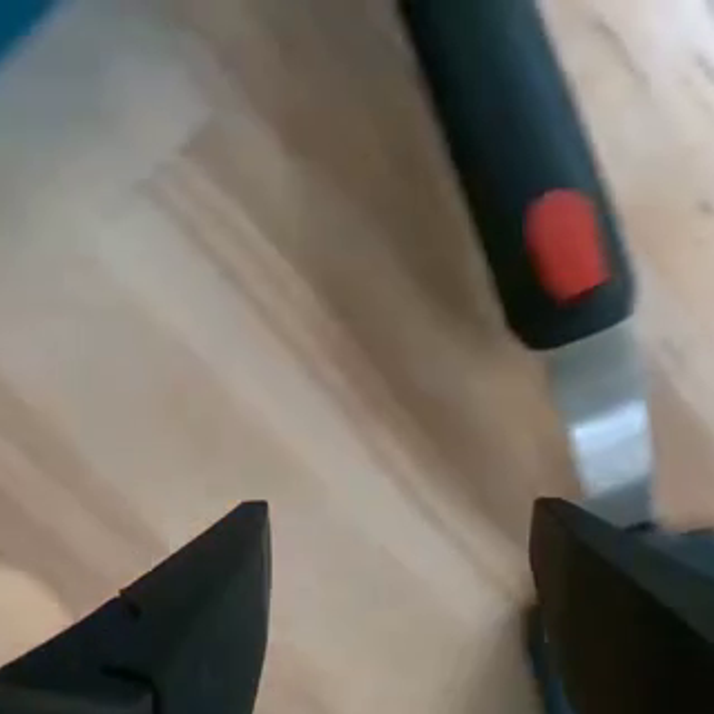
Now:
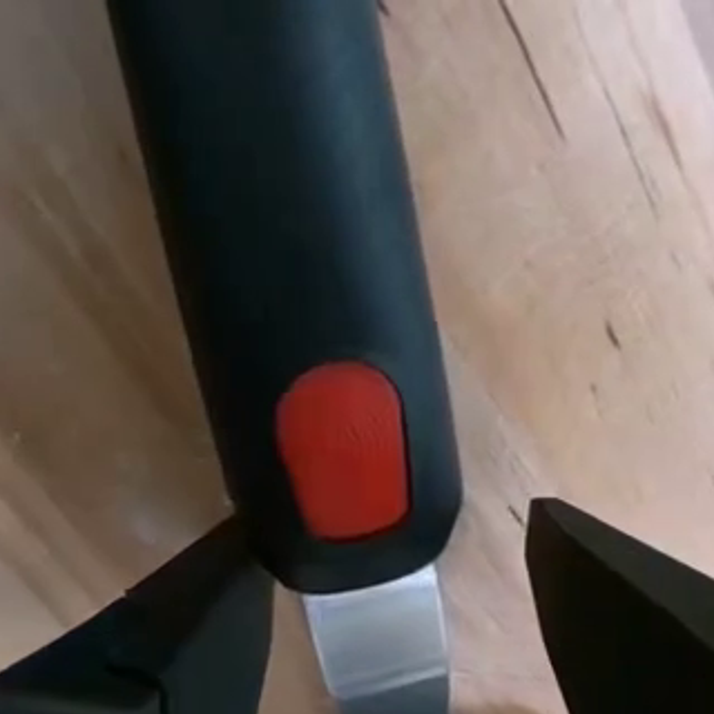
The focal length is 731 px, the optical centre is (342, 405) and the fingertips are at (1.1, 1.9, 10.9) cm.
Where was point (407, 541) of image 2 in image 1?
[608, 300]
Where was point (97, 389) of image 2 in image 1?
[391, 281]
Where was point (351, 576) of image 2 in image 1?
[579, 327]
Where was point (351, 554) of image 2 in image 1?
[576, 310]
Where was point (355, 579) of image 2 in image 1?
[582, 329]
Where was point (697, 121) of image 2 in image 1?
out of view
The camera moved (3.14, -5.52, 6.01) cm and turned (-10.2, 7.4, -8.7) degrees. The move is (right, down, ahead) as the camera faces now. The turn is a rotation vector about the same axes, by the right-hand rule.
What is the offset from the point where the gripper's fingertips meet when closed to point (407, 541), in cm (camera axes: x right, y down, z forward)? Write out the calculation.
In image 1: (608, 300)
Lens distortion: small
Corrected for the turn = (608, 300) rotated by (10.2, -7.4, 8.7) degrees = (536, 205)
Shift in y = 205 - 541 = -336 px
Pixels from centre = 205 - 405 = -200 px
Depth = (focal length * move down - pixels from centre * move ahead) / shift = (731 * (-5.52) - (-200) * 6.01) / (-336) = (-4035.12 - (-1202)) / (-336) = -2833.12 / (-336) = 8.4 cm
Right of the camera = (x - centre x) * depth / focal length = (407 - 342) * 8.4 / 731 = 0.7 cm
Down from the camera = (y - centre y) * depth / focal length = (541 - 405) * 8.4 / 731 = 1.6 cm
Offset = (right, down, depth) - fingertips = (0.7, 1.6, 8.4) - (1.1, 1.9, 10.9) = (-0.4, -0.3, -2.5) cm
Between the fingers? maybe
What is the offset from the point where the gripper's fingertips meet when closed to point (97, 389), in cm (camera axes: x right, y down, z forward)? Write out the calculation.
In image 1: (391, 281)
Lens distortion: small
Corrected for the turn = (391, 281) rotated by (10.2, -7.4, 8.7) degrees = (326, 144)
Shift in y = 144 - 389 = -245 px
Pixels from centre = 144 - 405 = -261 px
Depth = (focal length * move down - pixels from centre * move ahead) / shift = (731 * (-5.52) - (-261) * 6.01) / (-245) = (-4035.12 - (-1568.61)) / (-245) = -2466.51 / (-245) = 10.1 cm
Right of the camera = (x - centre x) * depth / focal length = (97 - 342) * 10.1 / 731 = -3.4 cm
Down from the camera = (y - centre y) * depth / focal length = (389 - 405) * 10.1 / 731 = -0.2 cm
Offset = (right, down, depth) - fingertips = (-3.4, -0.2, 10.1) - (1.1, 1.9, 10.9) = (-4.5, -2.1, -0.8) cm
Between the fingers? no
